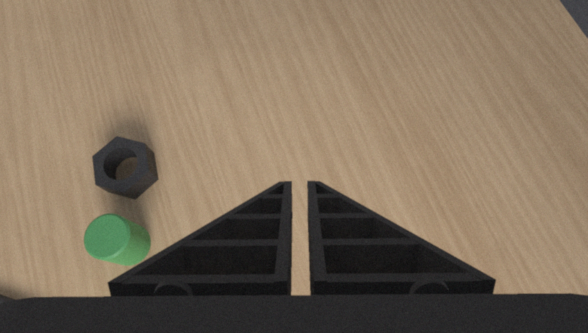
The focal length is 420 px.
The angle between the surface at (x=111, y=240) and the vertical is 90 degrees.
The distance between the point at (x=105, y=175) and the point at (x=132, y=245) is 5.0 centimetres.
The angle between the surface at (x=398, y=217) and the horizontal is 0 degrees.
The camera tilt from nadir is 19 degrees.
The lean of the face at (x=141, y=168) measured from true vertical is 90 degrees.
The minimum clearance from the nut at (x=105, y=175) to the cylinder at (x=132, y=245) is 1.5 centimetres.
